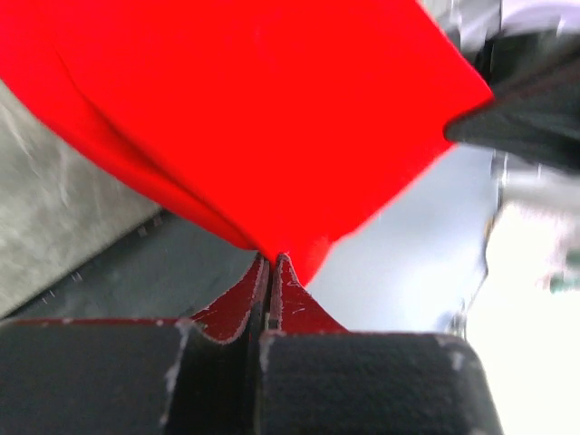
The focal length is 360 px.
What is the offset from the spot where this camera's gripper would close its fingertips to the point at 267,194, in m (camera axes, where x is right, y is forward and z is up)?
(-0.006, 0.049, 0.032)

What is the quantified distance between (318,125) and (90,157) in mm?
126

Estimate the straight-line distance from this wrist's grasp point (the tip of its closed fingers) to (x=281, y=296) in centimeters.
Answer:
5.5

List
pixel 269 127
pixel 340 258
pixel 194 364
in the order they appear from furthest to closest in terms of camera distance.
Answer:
pixel 340 258 > pixel 269 127 > pixel 194 364

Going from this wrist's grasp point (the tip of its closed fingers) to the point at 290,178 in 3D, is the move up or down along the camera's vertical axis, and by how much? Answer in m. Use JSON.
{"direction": "up", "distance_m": 0.042}

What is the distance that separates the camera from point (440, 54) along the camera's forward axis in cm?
20.1

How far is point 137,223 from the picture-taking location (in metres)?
0.203

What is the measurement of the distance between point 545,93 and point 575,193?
658 mm

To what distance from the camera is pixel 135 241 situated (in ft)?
0.665

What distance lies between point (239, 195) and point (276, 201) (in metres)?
0.023

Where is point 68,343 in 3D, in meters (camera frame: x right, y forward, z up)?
(-0.020, 0.033, -0.012)

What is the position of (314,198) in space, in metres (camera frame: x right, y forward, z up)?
(0.015, 0.215, 0.013)

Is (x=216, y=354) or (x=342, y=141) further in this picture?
(x=342, y=141)

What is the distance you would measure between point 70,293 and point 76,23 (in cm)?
13.0

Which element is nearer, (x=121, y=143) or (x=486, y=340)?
(x=121, y=143)

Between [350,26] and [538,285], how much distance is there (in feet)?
2.479

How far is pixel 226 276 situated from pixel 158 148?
0.369 ft

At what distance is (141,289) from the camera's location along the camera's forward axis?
20.9 cm

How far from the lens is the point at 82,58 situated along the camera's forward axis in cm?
15.7

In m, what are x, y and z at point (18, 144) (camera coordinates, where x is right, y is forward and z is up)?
(-0.121, 0.157, 0.034)

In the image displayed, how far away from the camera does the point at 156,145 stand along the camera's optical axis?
0.169 m

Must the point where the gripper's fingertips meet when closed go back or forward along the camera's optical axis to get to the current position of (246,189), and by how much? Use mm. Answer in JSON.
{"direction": "forward", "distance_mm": 42}

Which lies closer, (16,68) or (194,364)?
(194,364)

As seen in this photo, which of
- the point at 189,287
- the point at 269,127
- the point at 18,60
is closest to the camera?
the point at 18,60

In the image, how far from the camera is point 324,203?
21.7cm

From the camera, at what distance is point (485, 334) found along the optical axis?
0.714m

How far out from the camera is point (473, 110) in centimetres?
20.5
